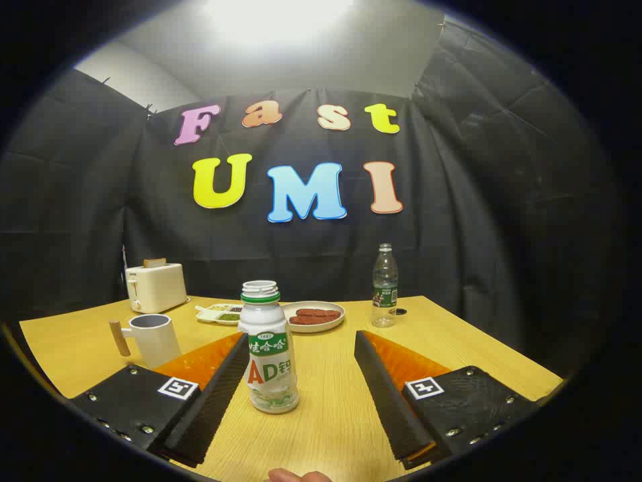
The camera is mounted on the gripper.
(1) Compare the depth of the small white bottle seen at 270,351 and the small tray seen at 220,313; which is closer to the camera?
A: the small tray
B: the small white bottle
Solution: B
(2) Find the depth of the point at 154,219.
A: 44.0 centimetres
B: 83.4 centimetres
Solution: B
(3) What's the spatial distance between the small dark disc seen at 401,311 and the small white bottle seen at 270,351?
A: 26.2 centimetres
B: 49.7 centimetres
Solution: B
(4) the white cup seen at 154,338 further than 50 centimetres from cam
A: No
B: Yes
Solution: A
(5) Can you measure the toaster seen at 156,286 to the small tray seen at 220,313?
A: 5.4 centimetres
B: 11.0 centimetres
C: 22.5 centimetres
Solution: C
